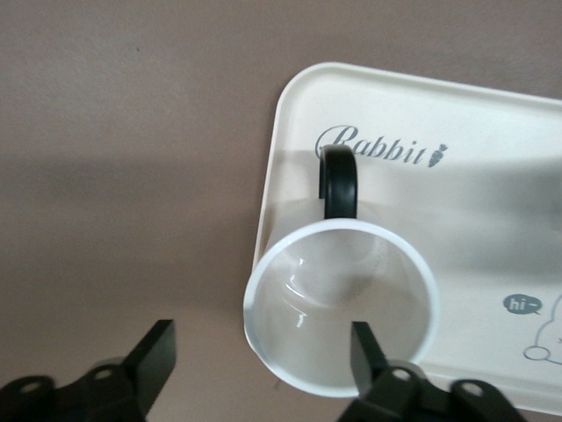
Q1. The white cup located at (338, 291) — depth (cm)? Round it. Reply in plain English.
A1. Roughly 25 cm from the viewpoint.

